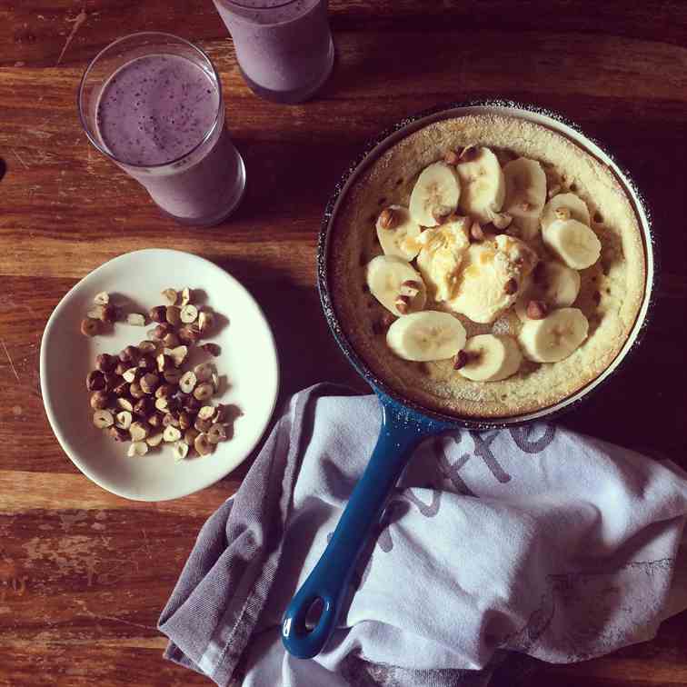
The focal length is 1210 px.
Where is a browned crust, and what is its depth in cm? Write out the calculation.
Pixel: (593, 281)
Opposite edges: (332, 240), (642, 294)
Size in pixels = sqrt((642 - 332)^2 + (294 - 240)^2) = 315 px
Real size ≈ 19.8 cm
Distance from the camera = focal length * real size / size in pixels = 1210 * 19.8 / 315 = 76.1 cm
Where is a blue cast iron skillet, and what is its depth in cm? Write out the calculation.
Pixel: (404, 410)
Opposite edges: (295, 655), (541, 110)
Size in pixels = sqrt((541 - 295)^2 + (655 - 110)^2) = 598 px
Real size ≈ 37.5 cm
Distance from the camera = focal length * real size / size in pixels = 1210 * 37.5 / 598 = 75.9 cm
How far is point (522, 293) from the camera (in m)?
0.76
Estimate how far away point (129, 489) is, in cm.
80.5
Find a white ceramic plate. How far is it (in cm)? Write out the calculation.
Pixel: (232, 363)
Opposite edges: (97, 483), (214, 265)
Size in pixels = sqrt((214 - 97)^2 + (483 - 265)^2) = 247 px
Real size ≈ 16.7 cm
Distance from the camera = focal length * real size / size in pixels = 1210 * 16.7 / 247 = 81.8 cm
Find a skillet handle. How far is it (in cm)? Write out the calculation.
Pixel: (354, 530)
Opposite edges: (293, 653), (413, 412)
Size in pixels = sqrt((413 - 293)^2 + (653 - 412)^2) = 269 px
Real size ≈ 16.9 cm
Distance from the camera = focal length * real size / size in pixels = 1210 * 16.9 / 269 = 76.0 cm
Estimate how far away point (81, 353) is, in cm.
83.0
